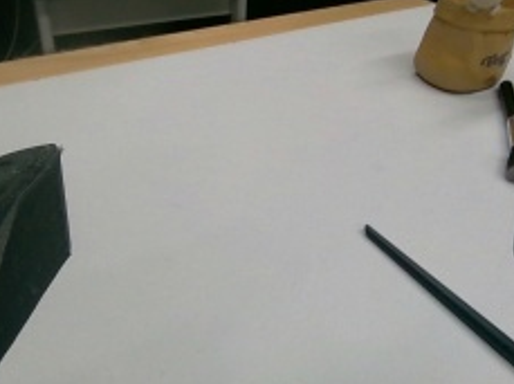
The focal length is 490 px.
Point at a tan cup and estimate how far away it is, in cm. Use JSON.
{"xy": [463, 52], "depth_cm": 42.0}
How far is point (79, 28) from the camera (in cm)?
172.2
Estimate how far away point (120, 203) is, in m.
0.296
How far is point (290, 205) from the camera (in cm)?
30.3
